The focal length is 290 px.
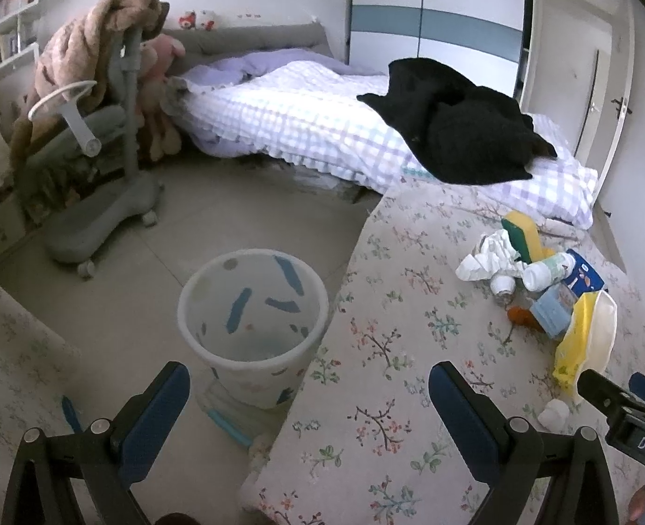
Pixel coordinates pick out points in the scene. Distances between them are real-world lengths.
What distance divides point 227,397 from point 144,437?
39.9 cm

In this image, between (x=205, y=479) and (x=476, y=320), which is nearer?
(x=476, y=320)

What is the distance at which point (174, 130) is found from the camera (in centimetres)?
125.8

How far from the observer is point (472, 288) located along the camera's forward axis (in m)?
0.352

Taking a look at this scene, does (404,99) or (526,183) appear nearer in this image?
(526,183)

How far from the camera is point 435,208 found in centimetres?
50.2

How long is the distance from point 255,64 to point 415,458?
161.5cm

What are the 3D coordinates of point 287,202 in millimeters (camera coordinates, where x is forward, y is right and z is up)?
(1095, -135, 234)

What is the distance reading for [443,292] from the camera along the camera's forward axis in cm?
34.6

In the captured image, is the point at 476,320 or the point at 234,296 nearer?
the point at 476,320

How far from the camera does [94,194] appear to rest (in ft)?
3.157

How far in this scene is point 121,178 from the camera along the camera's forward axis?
1.043 m

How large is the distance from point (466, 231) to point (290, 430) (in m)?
0.416

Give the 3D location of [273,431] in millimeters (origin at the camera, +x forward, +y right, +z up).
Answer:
(382, -74, -256)

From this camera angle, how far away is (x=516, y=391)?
23.9cm

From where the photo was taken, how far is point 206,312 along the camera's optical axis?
0.392 m

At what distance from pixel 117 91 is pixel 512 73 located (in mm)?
2532
